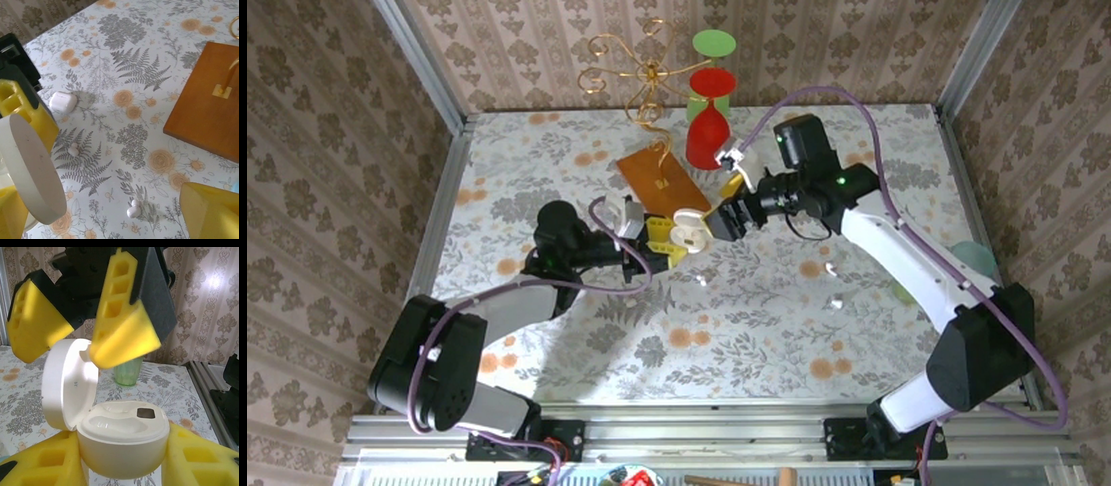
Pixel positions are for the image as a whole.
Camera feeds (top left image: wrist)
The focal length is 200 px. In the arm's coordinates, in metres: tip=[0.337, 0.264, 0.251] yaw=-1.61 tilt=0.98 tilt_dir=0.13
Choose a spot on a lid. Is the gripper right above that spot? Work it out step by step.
Lid: pixel (31, 169)
Going straight down, the gripper lands at: (143, 218)
Offset right in the picture ≈ -0.029 m
Offset up in the picture ≈ 0.009 m
Picture right, in the arm's axes = (cos(yaw), sin(yaw)) = (cos(-1.61), sin(-1.61)) = (-0.039, -0.999)
Picture up, in the arm's axes = (-sin(yaw), cos(yaw)) = (0.999, -0.039)
Move = offset right × picture right + offset up × picture up = -0.029 × (-0.039, -0.999) + 0.009 × (0.999, -0.039) = (0.010, 0.029) m
Goal = tip + move = (0.337, 0.264) + (0.010, 0.029) = (0.347, 0.293) m
Distance to move = √(0.010² + 0.029²) = 0.031 m
Lined up (within 0.02 m)? 0.031 ≥ 0.02, so no
